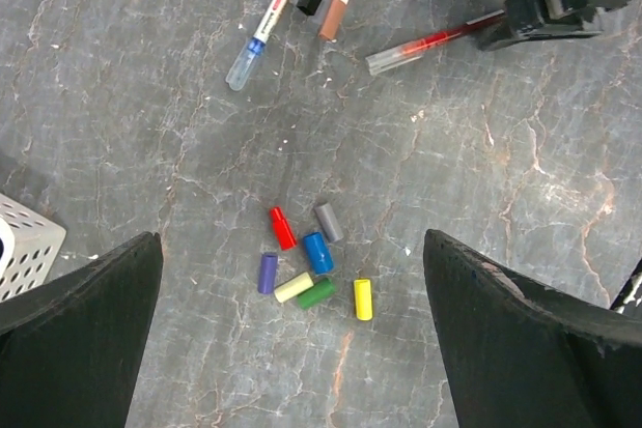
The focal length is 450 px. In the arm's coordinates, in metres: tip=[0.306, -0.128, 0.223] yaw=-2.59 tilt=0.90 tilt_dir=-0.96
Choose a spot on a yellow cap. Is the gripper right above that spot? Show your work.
Yellow cap: at (364, 283)
Spot straight below the gripper: (314, 211)
Gap right in the picture ≈ 0.039 m
Gap up in the picture ≈ -0.057 m
Picture right, in the arm's axes = (cos(yaw), sin(yaw)) = (cos(-2.59), sin(-2.59)) = (-0.852, -0.524)
Picture up, in the arm's axes = (-sin(yaw), cos(yaw)) = (0.524, -0.852)
Move = gap right × picture right + gap up × picture up = 0.039 × (-0.852, -0.524) + (-0.057) × (0.524, -0.852) = (-0.063, 0.028) m
Target = tip + move = (0.306, -0.128) + (-0.063, 0.028) = (0.243, -0.100) m
Length of the move = √((-0.063)² + 0.028²) = 0.069 m
Lined up (within 0.02 m)? 0.069 ≥ 0.02, so no
